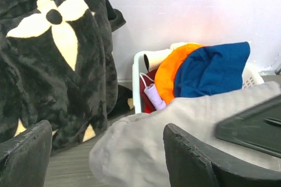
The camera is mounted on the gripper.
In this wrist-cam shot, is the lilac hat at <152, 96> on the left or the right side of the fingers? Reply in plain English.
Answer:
Relative to the gripper, the lilac hat at <152, 96> is on the right.
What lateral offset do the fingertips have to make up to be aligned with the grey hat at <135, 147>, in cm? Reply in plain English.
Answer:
I need to move sideways to line up with the grey hat at <135, 147>, and the move is 2.5 cm to the right.
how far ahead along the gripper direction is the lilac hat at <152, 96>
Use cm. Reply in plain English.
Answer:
The lilac hat at <152, 96> lies ahead of the gripper tips, along the gripper axis, by 28.0 cm.
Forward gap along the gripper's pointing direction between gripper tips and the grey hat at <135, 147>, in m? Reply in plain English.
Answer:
Counting only the direction the gripper points, the grey hat at <135, 147> is ahead of the jaw tips by 0.021 m.
